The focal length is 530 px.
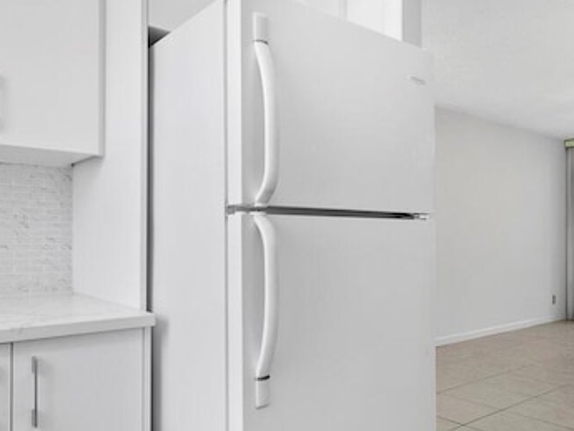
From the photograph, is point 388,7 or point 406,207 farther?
point 388,7

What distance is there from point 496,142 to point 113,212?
19.8 feet

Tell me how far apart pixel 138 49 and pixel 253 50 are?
1.67 ft

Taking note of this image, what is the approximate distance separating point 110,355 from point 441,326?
4.90 metres

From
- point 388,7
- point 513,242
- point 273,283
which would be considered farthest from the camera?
point 513,242

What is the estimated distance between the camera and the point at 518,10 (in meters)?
3.68

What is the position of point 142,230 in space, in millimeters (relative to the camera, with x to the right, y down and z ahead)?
(-439, 46, 1562)

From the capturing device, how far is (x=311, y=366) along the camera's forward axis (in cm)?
137

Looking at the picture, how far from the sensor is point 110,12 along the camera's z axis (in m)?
1.78

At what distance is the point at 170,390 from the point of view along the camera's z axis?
58.2 inches

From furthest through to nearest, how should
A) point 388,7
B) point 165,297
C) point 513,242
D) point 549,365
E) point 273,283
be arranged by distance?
point 513,242 → point 549,365 → point 388,7 → point 165,297 → point 273,283

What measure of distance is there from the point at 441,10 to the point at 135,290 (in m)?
2.96

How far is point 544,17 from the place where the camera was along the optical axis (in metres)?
3.80

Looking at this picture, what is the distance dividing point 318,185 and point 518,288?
253 inches

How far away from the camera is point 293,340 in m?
1.33

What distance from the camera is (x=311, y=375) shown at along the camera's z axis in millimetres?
1363

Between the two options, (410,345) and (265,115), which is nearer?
(265,115)

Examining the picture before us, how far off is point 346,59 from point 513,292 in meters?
6.26

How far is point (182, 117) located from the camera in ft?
4.82

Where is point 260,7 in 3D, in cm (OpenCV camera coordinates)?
(-7, -50, 131)

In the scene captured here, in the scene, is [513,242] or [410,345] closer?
[410,345]

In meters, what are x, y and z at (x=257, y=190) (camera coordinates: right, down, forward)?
(-0.08, -0.06, 1.27)

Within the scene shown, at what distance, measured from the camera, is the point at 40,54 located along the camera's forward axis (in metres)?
1.65
